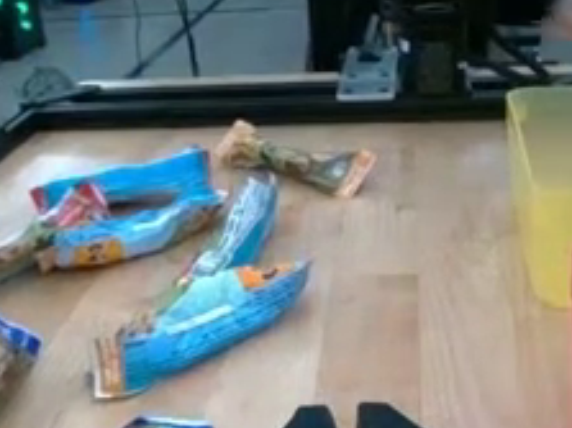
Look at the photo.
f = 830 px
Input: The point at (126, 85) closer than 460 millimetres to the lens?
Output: No.
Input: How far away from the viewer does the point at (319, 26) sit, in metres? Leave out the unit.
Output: 1.212
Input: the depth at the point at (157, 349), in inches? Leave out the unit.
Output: 15.6
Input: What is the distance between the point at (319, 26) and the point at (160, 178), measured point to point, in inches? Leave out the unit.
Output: 27.1
